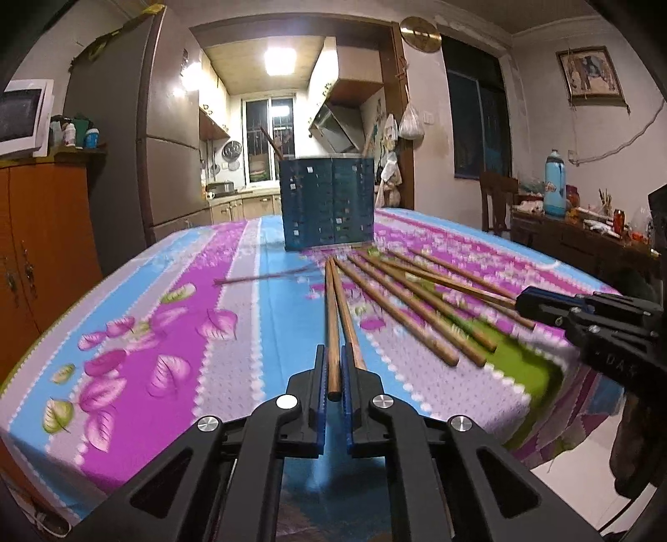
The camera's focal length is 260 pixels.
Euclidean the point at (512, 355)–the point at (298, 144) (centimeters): 381
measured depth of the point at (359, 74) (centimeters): 144
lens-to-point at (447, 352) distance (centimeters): 14
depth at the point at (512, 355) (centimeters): 14
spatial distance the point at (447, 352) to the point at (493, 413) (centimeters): 5
